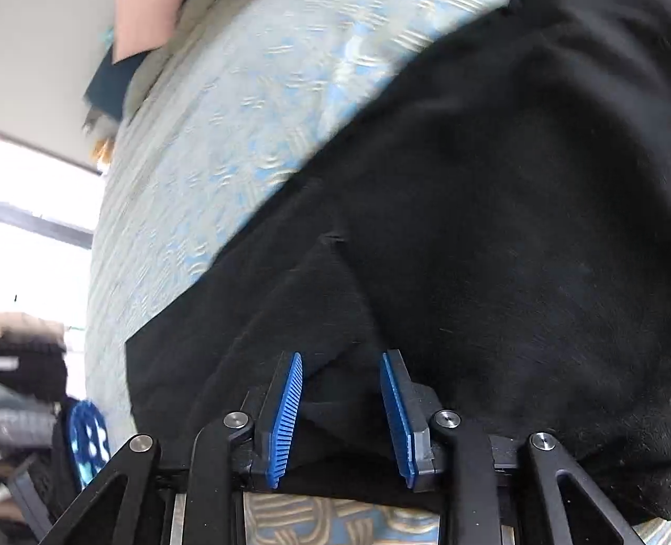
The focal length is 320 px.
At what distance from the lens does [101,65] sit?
1143 millimetres

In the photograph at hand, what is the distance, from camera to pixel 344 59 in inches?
10.19

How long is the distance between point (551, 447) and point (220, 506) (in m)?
0.079

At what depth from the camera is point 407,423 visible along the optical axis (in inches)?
2.93

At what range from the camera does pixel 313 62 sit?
29.5 cm

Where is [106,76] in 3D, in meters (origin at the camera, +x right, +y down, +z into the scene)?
(-1.275, -1.086, 1.185)

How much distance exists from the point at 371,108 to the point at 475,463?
0.222 metres

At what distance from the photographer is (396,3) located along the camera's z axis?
23.1 cm

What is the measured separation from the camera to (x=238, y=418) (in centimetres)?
7.9

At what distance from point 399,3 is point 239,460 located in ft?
1.179

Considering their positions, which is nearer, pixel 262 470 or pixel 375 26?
pixel 262 470

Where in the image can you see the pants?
[523,221]

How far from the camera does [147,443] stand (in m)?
0.064

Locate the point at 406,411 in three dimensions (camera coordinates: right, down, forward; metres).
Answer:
(0.019, 0.037, 0.079)

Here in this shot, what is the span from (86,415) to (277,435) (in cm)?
52.6

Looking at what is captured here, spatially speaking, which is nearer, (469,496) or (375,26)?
(469,496)

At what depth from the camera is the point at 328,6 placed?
0.319 metres

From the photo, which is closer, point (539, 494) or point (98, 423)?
point (539, 494)
